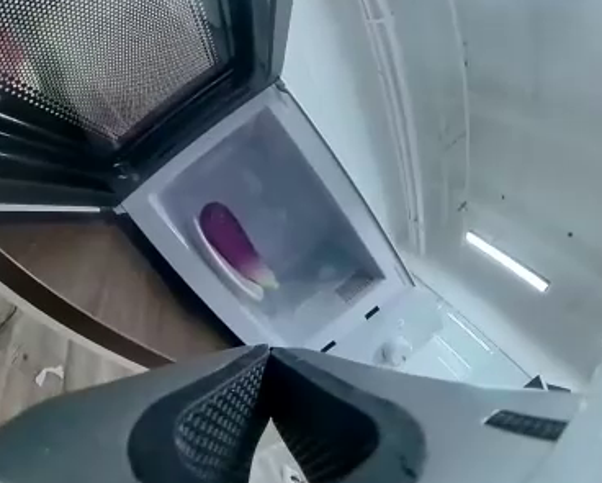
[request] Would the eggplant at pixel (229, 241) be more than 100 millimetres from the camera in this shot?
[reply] yes
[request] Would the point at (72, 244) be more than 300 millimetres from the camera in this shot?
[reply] no
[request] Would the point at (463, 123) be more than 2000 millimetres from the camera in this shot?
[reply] yes
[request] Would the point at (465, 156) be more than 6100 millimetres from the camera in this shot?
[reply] no
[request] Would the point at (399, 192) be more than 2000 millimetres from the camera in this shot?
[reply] yes
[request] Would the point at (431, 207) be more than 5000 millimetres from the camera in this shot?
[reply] no
